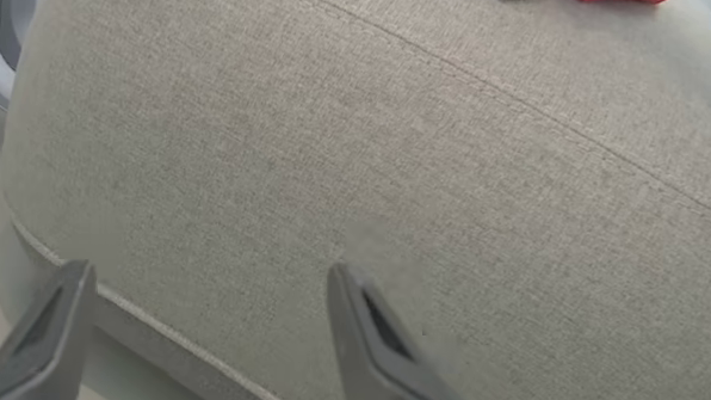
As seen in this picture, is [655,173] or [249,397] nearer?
[655,173]

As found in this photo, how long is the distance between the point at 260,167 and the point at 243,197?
0.061 feet

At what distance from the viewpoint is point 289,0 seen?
28.3 centimetres

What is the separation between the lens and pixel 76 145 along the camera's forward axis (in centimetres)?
30.6

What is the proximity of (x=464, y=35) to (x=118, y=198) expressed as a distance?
193 mm

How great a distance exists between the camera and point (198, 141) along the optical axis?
287mm

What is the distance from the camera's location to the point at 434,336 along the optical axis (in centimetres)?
30.0

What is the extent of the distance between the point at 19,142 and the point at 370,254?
0.732 ft

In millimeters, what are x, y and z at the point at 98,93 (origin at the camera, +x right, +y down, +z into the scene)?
(-133, -58, 292)

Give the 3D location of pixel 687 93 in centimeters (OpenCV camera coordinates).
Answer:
(15.2, -4.9, 32.6)

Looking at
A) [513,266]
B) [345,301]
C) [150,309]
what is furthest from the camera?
[150,309]

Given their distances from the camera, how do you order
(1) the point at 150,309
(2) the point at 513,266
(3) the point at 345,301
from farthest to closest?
(1) the point at 150,309, (2) the point at 513,266, (3) the point at 345,301

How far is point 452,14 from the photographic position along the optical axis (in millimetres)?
300

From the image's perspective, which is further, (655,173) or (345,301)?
(655,173)

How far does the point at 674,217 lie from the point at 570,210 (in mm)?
43

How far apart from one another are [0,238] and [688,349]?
489 millimetres

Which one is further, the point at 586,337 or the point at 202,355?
the point at 202,355

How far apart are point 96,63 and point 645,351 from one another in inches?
11.50

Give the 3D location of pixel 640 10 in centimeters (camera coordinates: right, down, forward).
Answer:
(15.7, -10.6, 39.0)

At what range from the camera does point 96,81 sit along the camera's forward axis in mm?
291

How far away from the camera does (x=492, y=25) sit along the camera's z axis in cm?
30.5

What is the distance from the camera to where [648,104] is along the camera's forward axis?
12.16 inches

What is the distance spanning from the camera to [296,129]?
28.0cm
